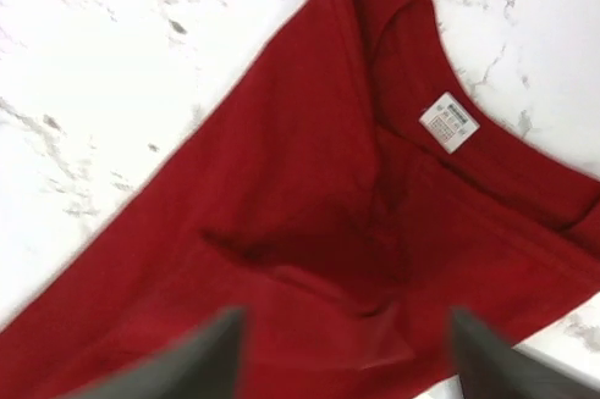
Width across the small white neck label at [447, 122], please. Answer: 2.6 centimetres
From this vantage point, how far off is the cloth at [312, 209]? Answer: 28.9 centimetres
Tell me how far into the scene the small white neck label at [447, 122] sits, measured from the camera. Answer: 25.4 centimetres
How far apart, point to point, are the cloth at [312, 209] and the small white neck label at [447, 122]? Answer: 9.4 centimetres
